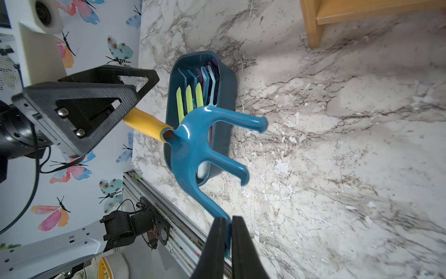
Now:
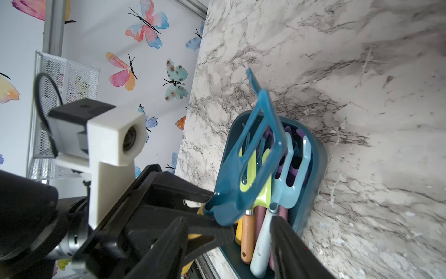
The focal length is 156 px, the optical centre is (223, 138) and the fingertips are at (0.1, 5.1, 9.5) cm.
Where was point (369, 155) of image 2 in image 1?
[257, 70]
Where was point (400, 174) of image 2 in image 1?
[271, 75]
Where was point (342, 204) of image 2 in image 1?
[248, 108]
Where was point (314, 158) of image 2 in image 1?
[222, 75]
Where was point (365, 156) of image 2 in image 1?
[255, 71]
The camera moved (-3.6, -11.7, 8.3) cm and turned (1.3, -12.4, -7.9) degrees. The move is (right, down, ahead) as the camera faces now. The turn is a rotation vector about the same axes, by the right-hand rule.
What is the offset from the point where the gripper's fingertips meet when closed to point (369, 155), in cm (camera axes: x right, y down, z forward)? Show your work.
In image 1: (257, 70)
Lens distortion: small, but non-square pixels can throw off triangulation
Depth ≈ 18.8 cm
Right of the camera = (x - centre x) · depth / focal length = (369 - 223) · 18.8 / 156 = 17.6 cm
Down from the camera = (y - centre y) · depth / focal length = (155 - 138) · 18.8 / 156 = 2.0 cm
From the fingertips = (right, down, depth) - fingertips = (17.6, 2.0, 18.8) - (0.1, 5.1, 9.5) = (17.5, -3.1, 9.3) cm
Would the fingertips close on that exact spot? no
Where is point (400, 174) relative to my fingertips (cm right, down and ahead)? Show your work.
In image 1: (271, 75)
Lens distortion: small, but non-square pixels can throw off triangulation
Depth ≈ 16.7 cm
Right of the camera ≈ 19.0 cm
Down from the camera ≈ 3.6 cm
From the fingertips = (right, down, depth) - fingertips = (19.0, 3.6, 16.7) - (0.1, 5.1, 9.5) = (18.9, -1.5, 7.2) cm
Would the fingertips close on that exact spot? no
